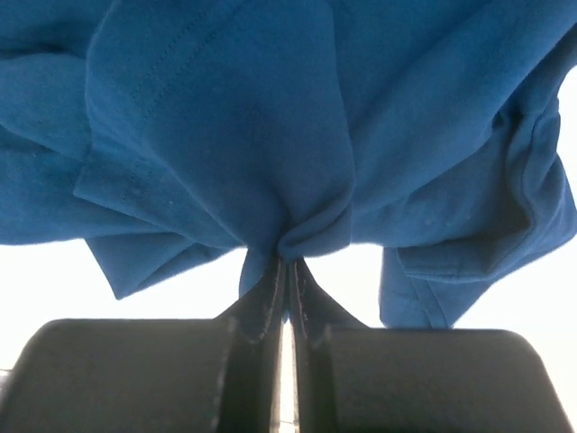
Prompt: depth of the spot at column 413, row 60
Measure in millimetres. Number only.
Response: 139

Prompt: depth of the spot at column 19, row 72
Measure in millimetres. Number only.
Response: 136

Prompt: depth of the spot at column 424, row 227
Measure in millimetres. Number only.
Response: 170

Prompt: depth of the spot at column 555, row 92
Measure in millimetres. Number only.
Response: 137

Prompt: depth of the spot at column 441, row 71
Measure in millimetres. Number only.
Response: 136

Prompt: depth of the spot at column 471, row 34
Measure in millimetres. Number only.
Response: 131

